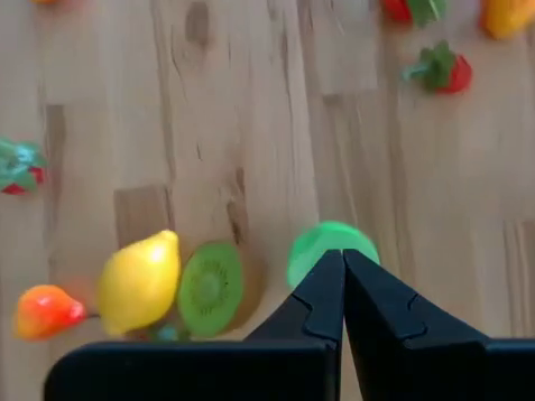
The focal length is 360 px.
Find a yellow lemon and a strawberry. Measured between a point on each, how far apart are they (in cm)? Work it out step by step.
Yellow lemon: pixel (139, 278), depth ≈ 18.7 cm
Strawberry: pixel (9, 164), depth ≈ 20.9 cm
Difference across the image ≈ 10.7 cm
Depth difference = 20.9 - 18.7 = 2.2 cm
Distance = √(difference across the image² + depth difference²) = √(10.7² + 2.2²) = 10.9 cm
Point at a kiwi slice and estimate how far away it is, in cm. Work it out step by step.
Location: (213, 289)
Opposite edges: (198, 247), (231, 328)
Size in the image = √((231 - 198)² + (328 - 247)²) = 87 px
Actual size ≈ 4.6 cm
Depth = focal length · actual size / size in the image = 360 · 4.6 / 87 = 19.0 cm
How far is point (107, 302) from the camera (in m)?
0.184
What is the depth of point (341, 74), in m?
0.218
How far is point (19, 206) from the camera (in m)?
0.234
